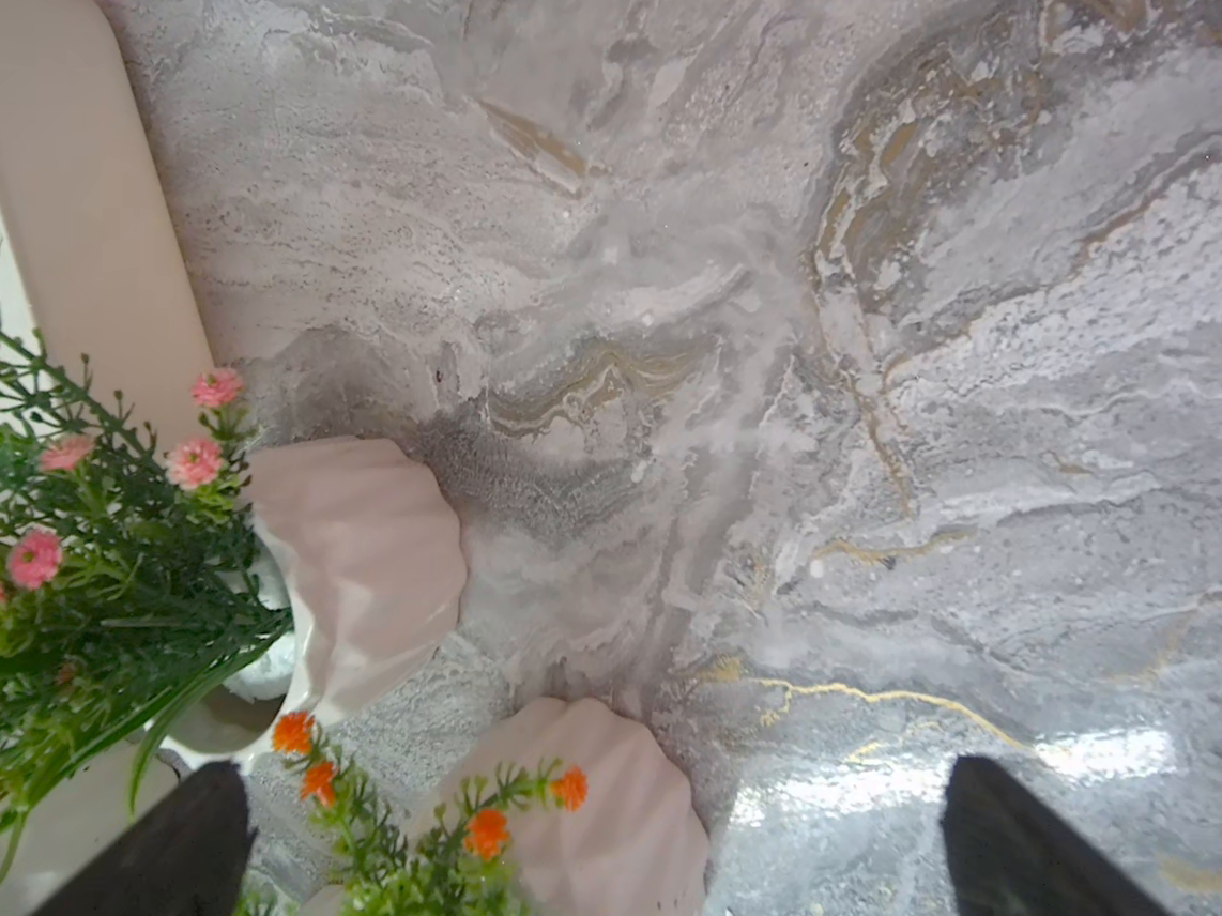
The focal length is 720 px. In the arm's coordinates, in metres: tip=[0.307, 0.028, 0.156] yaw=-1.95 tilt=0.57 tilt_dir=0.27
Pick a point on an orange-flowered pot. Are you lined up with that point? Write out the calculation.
Orange-flowered pot: at (612, 841)
Going straight down, the gripper lands at: (756, 555)
Error right in the image: about -0.031 m
Error up in the image: about -0.065 m
Image right, in the arm's axes = (cos(yaw), sin(yaw)) = (cos(-1.95), sin(-1.95)) = (-0.370, -0.929)
Image up, in the arm's axes = (-sin(yaw), cos(yaw)) = (0.929, -0.370)
Move = error right * image right + error up * image up = -0.031 * (-0.370, -0.929) + (-0.065) * (0.929, -0.370) = (-0.049, 0.053) m
Target = tip + move = (0.307, 0.028) + (-0.049, 0.053) = (0.258, 0.081) m
Length of the move = sqrt((-0.049)^2 + 0.053^2) = 0.072 m
Lined up (within 0.02 m)? 0.072 >= 0.02, so no
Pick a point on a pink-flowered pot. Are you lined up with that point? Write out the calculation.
Pink-flowered pot: at (367, 564)
Going straight down, the gripper lands at: (756, 555)
Error right in the image: about -0.109 m
Error up in the image: about 0.000 m
Image right, in the arm's axes = (cos(yaw), sin(yaw)) = (cos(-1.95), sin(-1.95)) = (-0.370, -0.929)
Image up, in the arm's axes = (-sin(yaw), cos(yaw)) = (0.929, -0.370)
Move = error right * image right + error up * image up = -0.109 * (-0.370, -0.929) + 0.000 * (0.929, -0.370) = (0.040, 0.101) m
Target = tip + move = (0.307, 0.028) + (0.040, 0.101) = (0.347, 0.129) m
Length of the move = sqrt(0.040^2 + 0.101^2) = 0.109 m
Lined up (within 0.02 m)? 0.109 >= 0.02, so no
